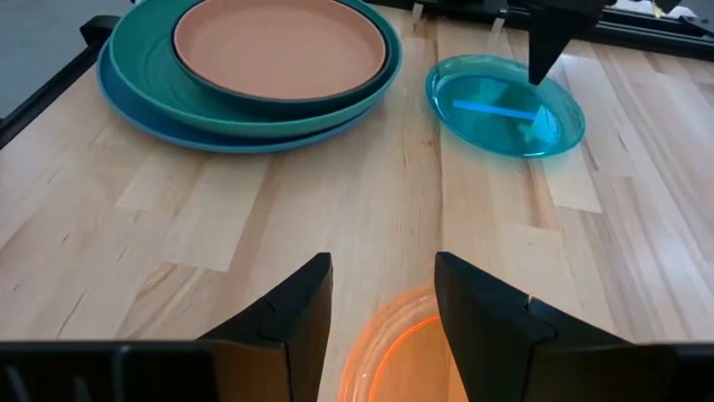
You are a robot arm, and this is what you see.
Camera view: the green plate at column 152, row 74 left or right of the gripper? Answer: Left, judging by the image.
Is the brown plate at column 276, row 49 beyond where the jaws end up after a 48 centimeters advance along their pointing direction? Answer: no
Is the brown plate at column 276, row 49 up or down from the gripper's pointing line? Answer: For pointing at the brown plate at column 276, row 49, the required vertical shift in the gripper frame is up.
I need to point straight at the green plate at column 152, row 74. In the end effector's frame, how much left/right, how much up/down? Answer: The gripper should go 0.185 meters to the left and 0.052 meters up.
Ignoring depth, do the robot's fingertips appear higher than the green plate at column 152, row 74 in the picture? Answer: No.
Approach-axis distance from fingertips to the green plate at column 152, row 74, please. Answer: Roughly 0.233 meters ahead of the tips.
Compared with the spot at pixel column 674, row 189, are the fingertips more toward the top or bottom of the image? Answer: The fingertips are closer to the bottom edge than the spot at pixel column 674, row 189.
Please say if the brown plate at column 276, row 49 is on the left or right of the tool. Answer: For the brown plate at column 276, row 49, it's left.
